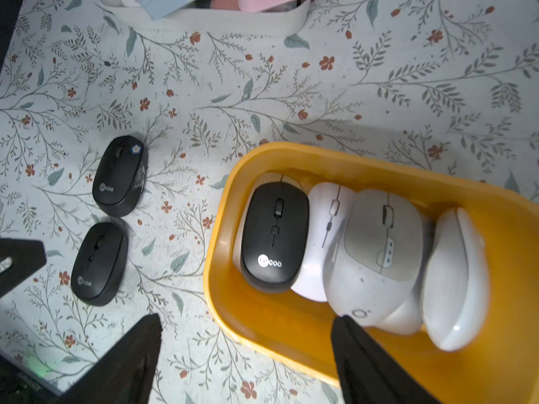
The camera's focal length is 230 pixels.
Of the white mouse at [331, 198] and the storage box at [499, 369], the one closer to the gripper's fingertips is the white mouse.
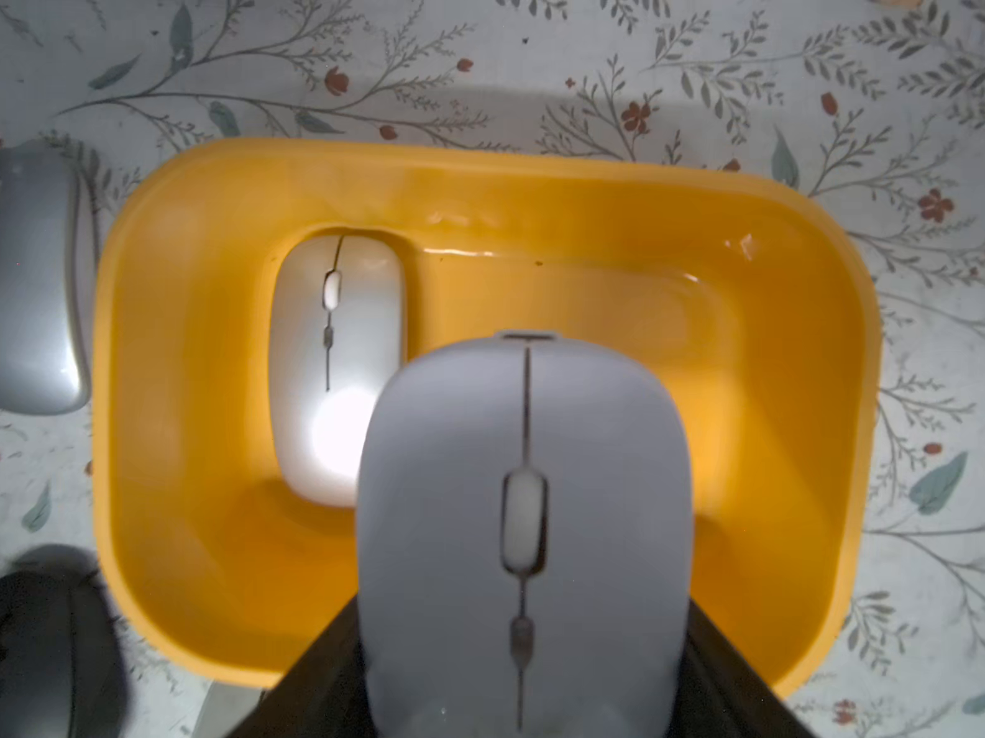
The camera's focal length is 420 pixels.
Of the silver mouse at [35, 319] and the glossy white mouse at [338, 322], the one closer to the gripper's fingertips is the glossy white mouse.
